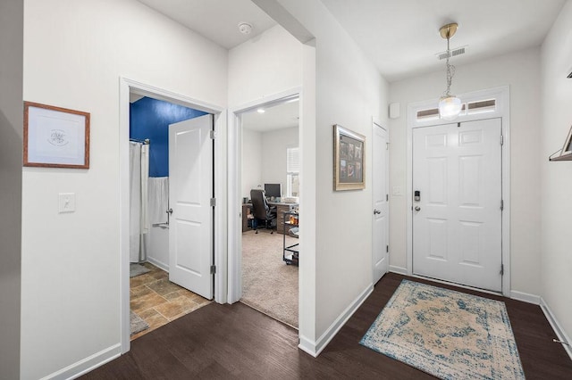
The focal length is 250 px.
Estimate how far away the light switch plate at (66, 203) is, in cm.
162.9
